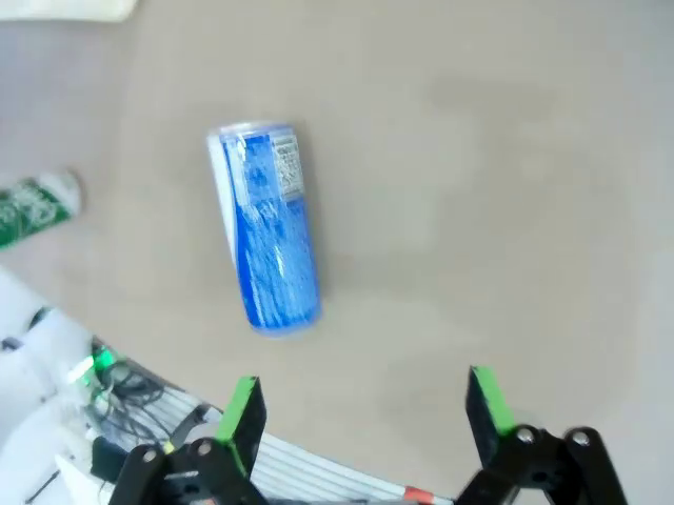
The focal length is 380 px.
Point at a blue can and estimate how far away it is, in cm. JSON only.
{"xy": [254, 155], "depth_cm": 20.1}
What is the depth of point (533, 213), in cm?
20.8
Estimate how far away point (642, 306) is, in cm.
20.6
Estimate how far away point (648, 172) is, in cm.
17.6
